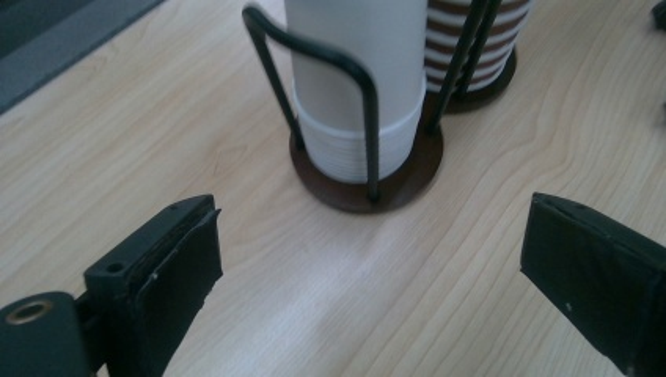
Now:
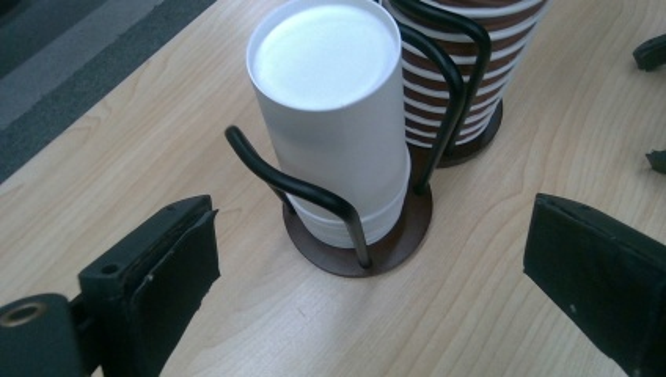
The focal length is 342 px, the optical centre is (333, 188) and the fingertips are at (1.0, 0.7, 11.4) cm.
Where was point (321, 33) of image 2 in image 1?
out of view
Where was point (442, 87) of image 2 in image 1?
[462, 8]
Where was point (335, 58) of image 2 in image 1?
out of view
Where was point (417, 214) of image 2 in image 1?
[426, 154]
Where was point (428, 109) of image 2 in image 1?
[445, 39]
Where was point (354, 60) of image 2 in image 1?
out of view
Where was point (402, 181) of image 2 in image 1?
[418, 99]
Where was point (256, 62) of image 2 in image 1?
out of view
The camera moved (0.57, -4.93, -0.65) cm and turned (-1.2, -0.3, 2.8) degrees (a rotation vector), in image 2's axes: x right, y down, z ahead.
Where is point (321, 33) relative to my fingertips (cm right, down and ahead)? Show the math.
In image 1: out of view, so can't triangulate
Depth by eye: about 13.1 cm
Right of the camera = (x - centre x) * depth / focal length = (321 - 333) * 13.1 / 342 = -0.5 cm
Down from the camera = (y - centre y) * depth / focal length = (33 - 188) * 13.1 / 342 = -5.9 cm
Offset = (right, down, depth) - fingertips = (-0.5, -5.9, 13.1) - (1.0, 0.7, 11.4) = (-1.5, -6.6, 1.7) cm
Between the fingers? no
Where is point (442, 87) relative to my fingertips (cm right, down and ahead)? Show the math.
In image 1: (462, 8)
Lens distortion: small
Corrected for the turn = (462, 8) rotated by (1.2, 0.3, -2.8) degrees = (456, -8)
Disparity in y = -8 - 87 = -95 px
Pixels from centre = -8 - 188 = -196 px
Depth = (focal length * move down - pixels from centre * move ahead) / disparity = (342 * (-4.93) - (-196) * (-0.65)) / (-95) = (-1686.06 - 127.4) / (-95) = -1813.46 / (-95) = 19.1 cm
Right of the camera = (x - centre x) * depth / focal length = (442 - 333) * 19.1 / 342 = 6.1 cm
Down from the camera = (y - centre y) * depth / focal length = (87 - 188) * 19.1 / 342 = -5.6 cm
Offset = (right, down, depth) - fingertips = (6.1, -5.6, 19.1) - (1.0, 0.7, 11.4) = (5.1, -6.3, 7.7) cm
Between the fingers? no
